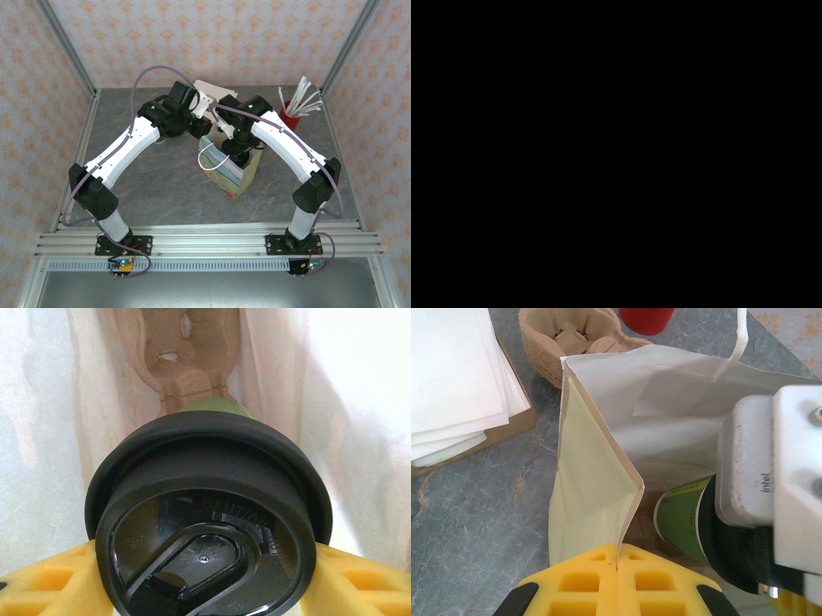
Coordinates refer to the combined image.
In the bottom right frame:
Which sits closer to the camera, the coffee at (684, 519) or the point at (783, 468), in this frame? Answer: point at (783, 468)
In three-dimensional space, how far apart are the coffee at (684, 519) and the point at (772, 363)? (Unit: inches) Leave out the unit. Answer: 18.4
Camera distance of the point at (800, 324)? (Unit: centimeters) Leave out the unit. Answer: 52.0
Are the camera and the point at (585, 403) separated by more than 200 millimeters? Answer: no
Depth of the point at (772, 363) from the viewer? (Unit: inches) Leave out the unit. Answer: 19.4
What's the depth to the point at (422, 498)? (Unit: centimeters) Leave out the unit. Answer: 30.2
